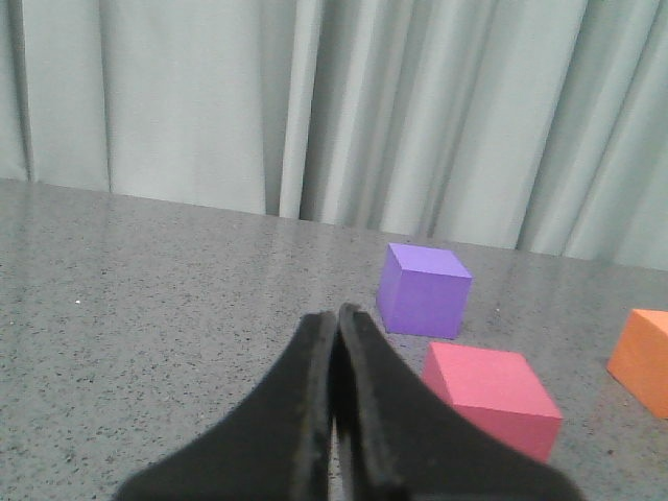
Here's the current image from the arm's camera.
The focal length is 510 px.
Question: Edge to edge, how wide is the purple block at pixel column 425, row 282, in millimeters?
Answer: 77

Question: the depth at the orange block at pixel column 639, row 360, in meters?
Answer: 0.406

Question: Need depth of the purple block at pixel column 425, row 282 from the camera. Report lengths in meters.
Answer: 0.423

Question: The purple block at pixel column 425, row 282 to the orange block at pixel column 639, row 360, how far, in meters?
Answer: 0.176

